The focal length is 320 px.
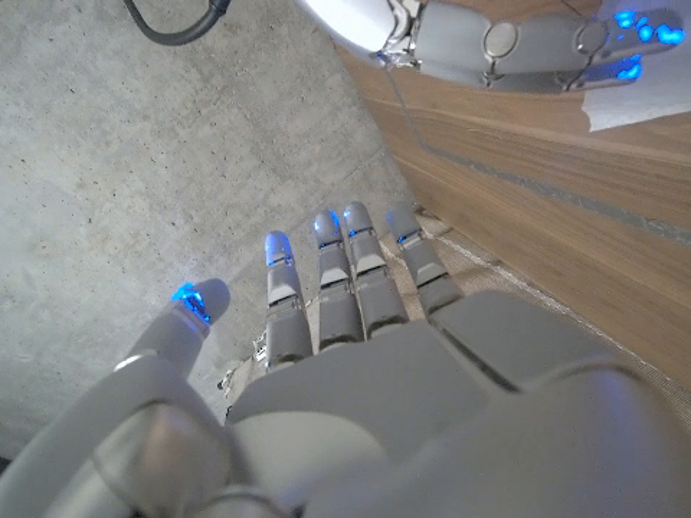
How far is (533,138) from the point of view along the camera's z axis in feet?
1.299

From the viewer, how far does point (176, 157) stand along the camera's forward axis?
0.770 m

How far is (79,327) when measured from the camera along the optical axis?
0.867m

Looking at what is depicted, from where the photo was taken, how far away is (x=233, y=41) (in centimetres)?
71.6

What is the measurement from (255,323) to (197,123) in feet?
1.939

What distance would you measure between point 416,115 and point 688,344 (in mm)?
487

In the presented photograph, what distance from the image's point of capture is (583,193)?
1.255 feet

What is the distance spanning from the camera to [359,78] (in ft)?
2.578

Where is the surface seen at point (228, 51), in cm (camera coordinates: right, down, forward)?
(-26.9, -43.4, 72.0)

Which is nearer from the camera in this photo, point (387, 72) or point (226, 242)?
point (387, 72)

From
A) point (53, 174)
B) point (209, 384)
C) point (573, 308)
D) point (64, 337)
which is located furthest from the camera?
point (209, 384)

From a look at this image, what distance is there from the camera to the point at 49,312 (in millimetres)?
821

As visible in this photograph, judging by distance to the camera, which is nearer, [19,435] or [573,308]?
[573,308]

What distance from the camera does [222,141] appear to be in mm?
792

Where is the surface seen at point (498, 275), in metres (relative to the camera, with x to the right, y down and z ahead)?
(0.329, 0.034, 0.735)

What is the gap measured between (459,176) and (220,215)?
1.992 feet

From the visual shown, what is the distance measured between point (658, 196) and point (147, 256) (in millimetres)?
982

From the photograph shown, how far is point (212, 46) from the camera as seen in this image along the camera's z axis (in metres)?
0.705

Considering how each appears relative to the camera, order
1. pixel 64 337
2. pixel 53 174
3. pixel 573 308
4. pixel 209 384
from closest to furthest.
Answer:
pixel 573 308
pixel 53 174
pixel 64 337
pixel 209 384

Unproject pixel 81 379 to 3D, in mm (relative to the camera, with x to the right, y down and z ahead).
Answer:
(-838, 350, 941)

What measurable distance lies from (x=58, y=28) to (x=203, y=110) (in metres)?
0.291

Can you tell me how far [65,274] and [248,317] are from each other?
1.674 feet

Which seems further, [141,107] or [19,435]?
[19,435]
